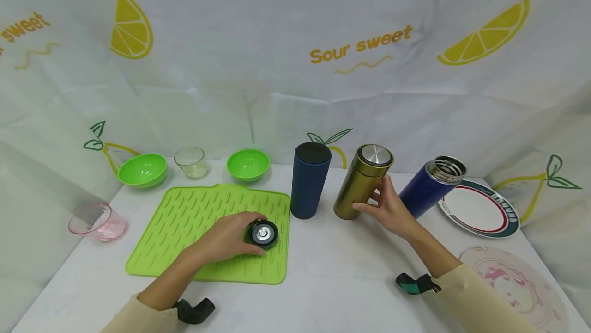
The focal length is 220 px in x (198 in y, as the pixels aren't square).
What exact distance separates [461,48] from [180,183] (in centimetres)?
69.4

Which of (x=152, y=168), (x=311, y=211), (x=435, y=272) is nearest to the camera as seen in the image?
(x=435, y=272)

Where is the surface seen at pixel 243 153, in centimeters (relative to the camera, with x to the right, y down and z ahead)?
(-12.4, -3.9, 57.9)

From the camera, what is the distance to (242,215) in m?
0.429

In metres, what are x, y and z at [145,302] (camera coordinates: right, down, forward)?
(-0.207, 0.216, 0.310)

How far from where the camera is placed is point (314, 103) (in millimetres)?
456

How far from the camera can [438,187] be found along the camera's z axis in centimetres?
39.4

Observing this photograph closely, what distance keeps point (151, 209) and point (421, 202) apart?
23.59 inches

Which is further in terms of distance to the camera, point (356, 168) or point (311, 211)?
point (311, 211)

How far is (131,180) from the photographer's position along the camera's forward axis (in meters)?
0.543

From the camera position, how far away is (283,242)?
1.554 ft

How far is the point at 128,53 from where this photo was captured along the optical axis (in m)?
0.404

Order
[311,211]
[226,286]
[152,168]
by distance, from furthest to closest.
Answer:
[152,168] > [311,211] > [226,286]

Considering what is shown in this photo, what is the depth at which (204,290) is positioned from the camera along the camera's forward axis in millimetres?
413

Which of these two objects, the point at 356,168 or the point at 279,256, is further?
the point at 279,256

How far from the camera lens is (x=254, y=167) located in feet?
1.947

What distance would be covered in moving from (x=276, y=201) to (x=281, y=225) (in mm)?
74

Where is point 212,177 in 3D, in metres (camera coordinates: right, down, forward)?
(-0.212, 0.034, 0.593)

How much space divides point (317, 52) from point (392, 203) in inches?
13.15

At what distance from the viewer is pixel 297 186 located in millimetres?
444

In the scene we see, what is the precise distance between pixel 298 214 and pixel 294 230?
4.1 cm

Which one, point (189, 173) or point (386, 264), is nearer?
point (386, 264)

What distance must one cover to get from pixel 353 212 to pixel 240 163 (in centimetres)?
32.3
